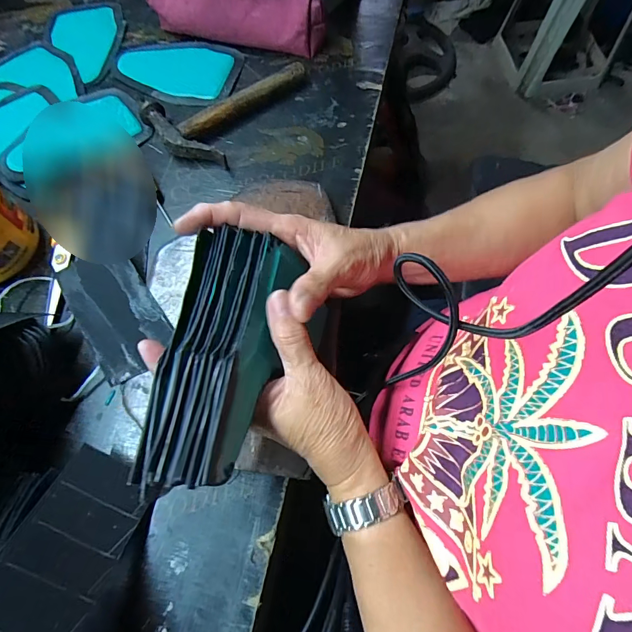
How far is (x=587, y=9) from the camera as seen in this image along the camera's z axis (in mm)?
1296

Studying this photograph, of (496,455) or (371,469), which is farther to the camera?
(371,469)

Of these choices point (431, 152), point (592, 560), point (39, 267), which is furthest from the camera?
point (431, 152)

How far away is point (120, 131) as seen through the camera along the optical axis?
0.444 meters

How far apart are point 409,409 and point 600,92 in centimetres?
165.7

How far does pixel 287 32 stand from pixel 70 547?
55.2cm

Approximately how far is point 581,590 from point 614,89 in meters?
1.781

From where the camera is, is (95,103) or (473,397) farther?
(95,103)

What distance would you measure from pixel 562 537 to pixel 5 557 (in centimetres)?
30.1

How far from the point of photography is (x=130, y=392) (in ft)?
1.028

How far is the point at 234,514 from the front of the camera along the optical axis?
0.966ft

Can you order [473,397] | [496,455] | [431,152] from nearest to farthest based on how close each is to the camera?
[496,455]
[473,397]
[431,152]

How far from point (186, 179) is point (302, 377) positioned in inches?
11.59

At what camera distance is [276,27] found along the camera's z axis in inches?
18.31

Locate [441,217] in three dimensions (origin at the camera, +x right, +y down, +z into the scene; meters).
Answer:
(0.105, -0.083, 0.325)

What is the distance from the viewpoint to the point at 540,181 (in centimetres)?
33.3

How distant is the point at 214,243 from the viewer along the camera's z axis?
0.871ft

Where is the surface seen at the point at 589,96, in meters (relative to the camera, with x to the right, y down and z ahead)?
(0.962, -0.772, 1.365)

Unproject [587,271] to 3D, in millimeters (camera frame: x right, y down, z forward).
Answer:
(130, -21, 186)

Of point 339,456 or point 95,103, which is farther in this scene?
point 95,103

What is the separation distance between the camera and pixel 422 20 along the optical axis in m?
1.560

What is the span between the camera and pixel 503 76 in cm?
144.3

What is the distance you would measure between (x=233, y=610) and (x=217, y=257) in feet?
0.806
